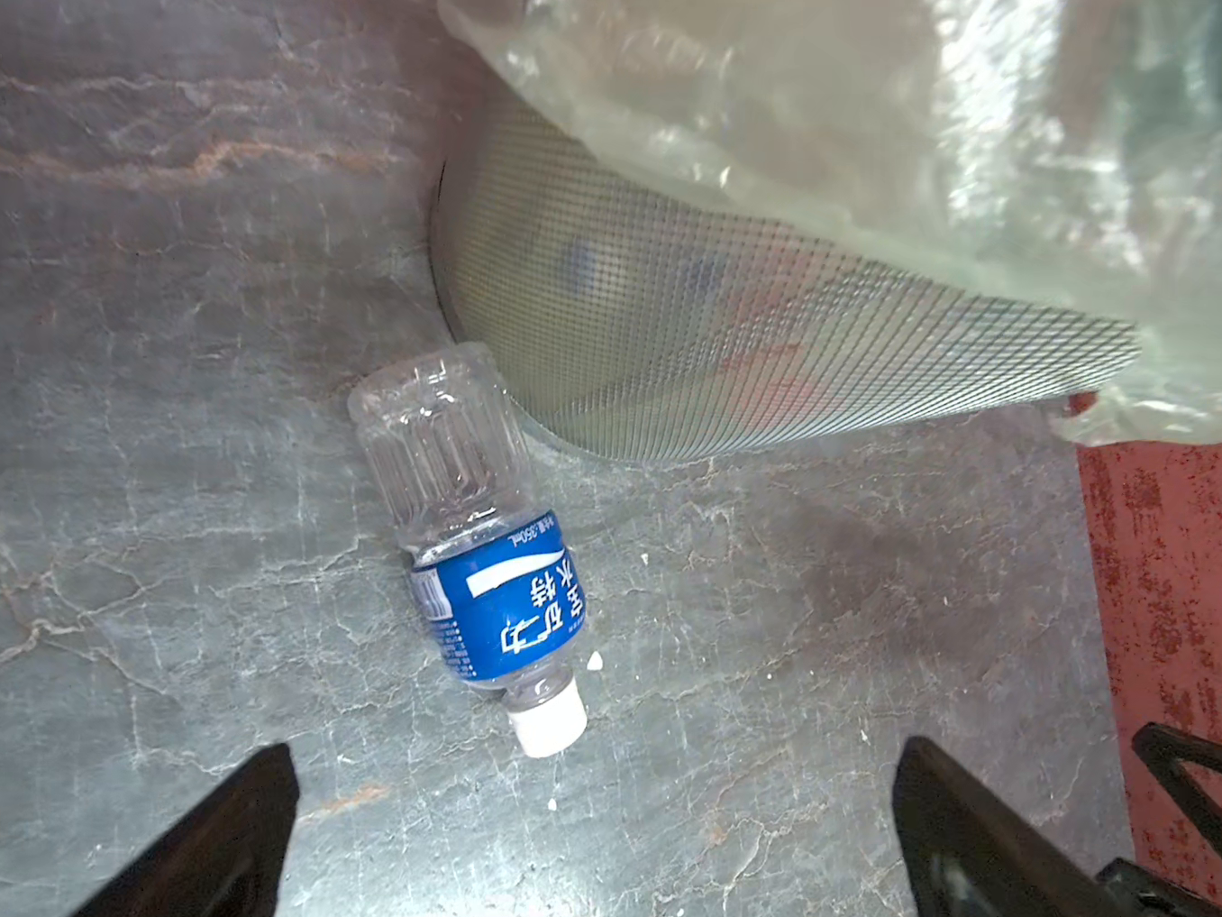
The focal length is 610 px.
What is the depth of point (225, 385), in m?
0.251
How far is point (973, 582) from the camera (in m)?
0.511
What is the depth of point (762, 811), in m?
0.354
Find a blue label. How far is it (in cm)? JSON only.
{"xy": [502, 596], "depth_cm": 23.0}
